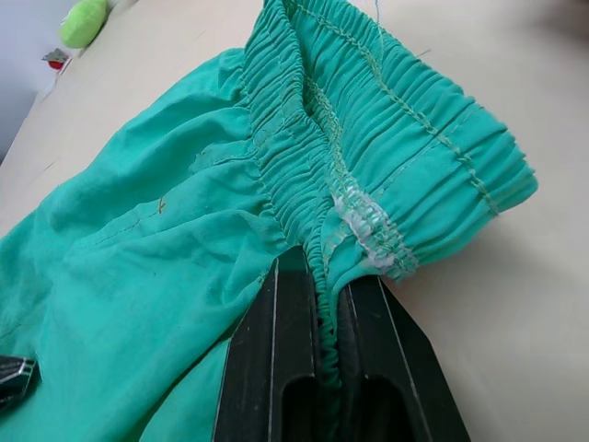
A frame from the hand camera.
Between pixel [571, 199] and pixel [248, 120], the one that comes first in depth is pixel [571, 199].
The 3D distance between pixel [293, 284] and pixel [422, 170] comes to 3.4 centimeters.
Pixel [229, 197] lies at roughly 12.0 centimeters from the camera.
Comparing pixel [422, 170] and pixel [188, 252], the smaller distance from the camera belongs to pixel [422, 170].
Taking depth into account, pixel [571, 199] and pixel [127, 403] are 12.0 centimeters apart.
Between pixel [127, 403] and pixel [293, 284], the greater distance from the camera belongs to pixel [127, 403].
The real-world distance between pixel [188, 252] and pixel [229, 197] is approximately 2.3 centimeters.
